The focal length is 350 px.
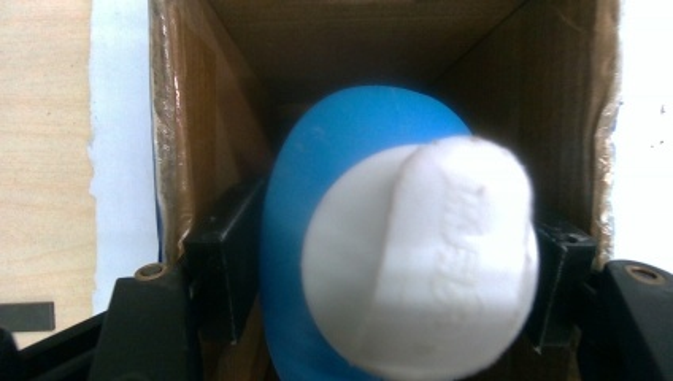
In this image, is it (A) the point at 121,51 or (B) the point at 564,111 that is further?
(A) the point at 121,51

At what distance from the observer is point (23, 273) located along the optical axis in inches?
9.76

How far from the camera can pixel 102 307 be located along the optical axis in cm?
24.4

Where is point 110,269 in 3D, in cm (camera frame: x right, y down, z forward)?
(-16.0, 5.5, 24.2)

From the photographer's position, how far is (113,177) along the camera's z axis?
0.239 metres

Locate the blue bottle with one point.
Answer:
(318,199)

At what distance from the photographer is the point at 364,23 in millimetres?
107

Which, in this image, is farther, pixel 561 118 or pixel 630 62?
pixel 630 62

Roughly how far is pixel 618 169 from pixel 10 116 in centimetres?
43.9

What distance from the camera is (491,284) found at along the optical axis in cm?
5.9

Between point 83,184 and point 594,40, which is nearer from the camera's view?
point 594,40

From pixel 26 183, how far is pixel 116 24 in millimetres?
132

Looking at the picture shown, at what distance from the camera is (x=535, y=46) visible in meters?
0.097

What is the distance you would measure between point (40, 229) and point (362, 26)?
27.6 centimetres

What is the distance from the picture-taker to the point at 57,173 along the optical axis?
0.807ft

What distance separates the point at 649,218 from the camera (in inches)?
9.73

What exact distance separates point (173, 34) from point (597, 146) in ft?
0.329

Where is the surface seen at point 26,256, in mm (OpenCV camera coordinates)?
(-225, 47, 248)
